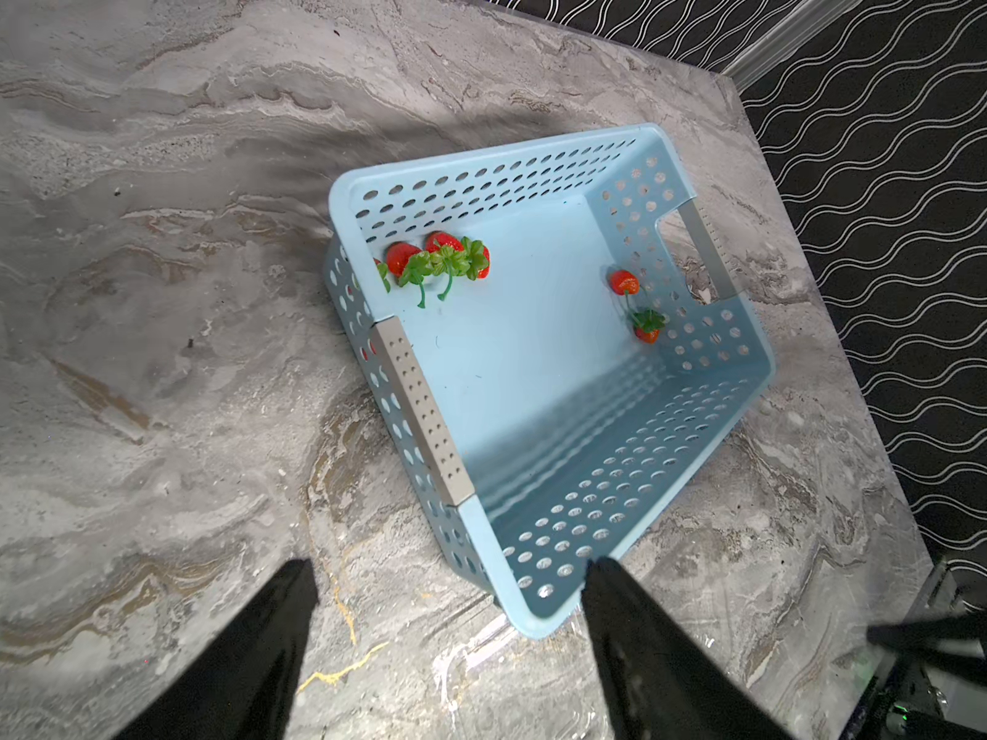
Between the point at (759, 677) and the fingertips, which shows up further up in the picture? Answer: the fingertips
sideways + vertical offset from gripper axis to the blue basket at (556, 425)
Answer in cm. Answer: right by 8 cm, down by 10 cm
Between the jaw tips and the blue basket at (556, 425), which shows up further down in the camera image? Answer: the jaw tips
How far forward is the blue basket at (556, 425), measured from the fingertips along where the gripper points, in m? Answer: 0.20 m
